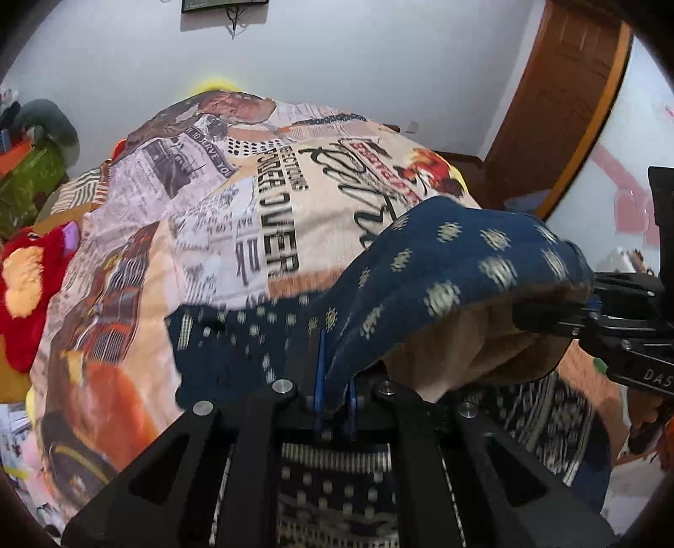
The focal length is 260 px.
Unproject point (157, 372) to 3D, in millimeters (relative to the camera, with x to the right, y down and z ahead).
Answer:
(-207, 116, 227)

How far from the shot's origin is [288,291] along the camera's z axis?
0.307 metres

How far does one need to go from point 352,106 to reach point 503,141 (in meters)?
1.345

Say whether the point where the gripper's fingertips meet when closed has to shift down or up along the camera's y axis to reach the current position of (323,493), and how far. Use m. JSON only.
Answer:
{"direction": "down", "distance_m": 0.147}

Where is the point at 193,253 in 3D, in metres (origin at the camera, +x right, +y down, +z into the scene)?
(-0.192, -0.024, 0.306)

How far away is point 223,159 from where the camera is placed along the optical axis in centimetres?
44.6

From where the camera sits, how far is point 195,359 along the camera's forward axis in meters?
0.242

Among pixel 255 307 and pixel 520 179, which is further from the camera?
pixel 520 179

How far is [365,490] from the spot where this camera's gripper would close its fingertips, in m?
0.149

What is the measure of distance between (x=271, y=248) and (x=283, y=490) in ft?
0.890

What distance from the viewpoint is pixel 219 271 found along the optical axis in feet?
1.018

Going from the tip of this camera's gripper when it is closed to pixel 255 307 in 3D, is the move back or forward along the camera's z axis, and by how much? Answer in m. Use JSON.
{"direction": "forward", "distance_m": 0.151}

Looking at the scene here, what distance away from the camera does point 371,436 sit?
5.7cm

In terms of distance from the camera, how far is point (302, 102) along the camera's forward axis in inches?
47.76

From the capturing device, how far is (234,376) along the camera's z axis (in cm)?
22.8

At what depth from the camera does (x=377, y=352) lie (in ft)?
0.259

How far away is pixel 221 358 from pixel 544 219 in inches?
58.04

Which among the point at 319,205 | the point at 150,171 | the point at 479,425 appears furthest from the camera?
the point at 150,171

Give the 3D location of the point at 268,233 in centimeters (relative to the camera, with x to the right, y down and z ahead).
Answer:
(-8.8, -4.8, 32.0)

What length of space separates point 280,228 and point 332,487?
0.959 feet

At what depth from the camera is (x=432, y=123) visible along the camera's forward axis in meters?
1.591

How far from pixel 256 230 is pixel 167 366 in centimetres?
20.4

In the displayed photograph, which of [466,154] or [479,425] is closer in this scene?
[479,425]

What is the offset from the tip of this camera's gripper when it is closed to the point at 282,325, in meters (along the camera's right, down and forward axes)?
(-0.054, 0.019, 0.120)

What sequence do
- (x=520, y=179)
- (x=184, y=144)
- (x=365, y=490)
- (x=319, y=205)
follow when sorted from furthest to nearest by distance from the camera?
(x=520, y=179) → (x=184, y=144) → (x=319, y=205) → (x=365, y=490)

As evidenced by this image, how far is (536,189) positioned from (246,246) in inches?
81.62

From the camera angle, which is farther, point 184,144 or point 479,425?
point 184,144
